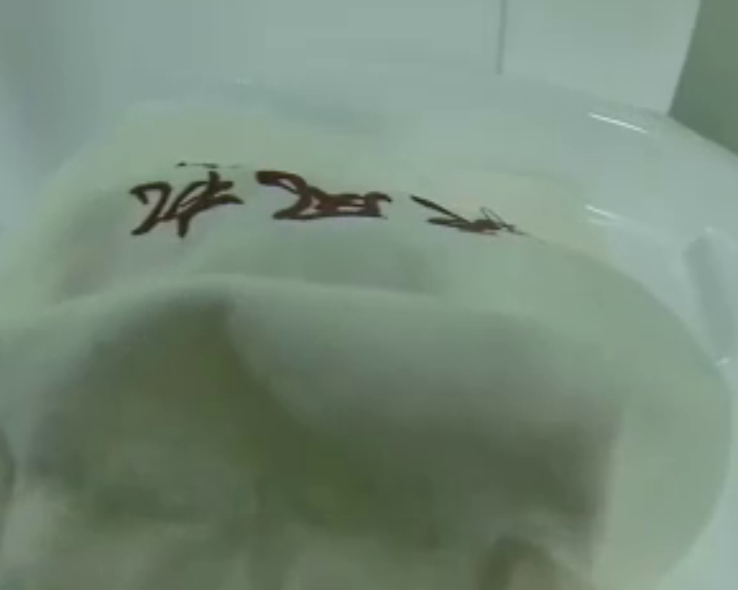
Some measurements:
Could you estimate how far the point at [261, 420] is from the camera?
The depth is 5.9cm.
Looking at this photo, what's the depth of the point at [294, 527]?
Depth: 5.4cm.
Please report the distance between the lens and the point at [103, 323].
The point at [103, 323] sits about 5.6cm away.
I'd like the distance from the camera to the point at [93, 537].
It's roughly 4.1cm from the lens.
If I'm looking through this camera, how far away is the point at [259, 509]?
Around 5.3cm.
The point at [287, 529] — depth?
I'd estimate 5.4cm.
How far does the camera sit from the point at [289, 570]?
I'd estimate 4.9cm.
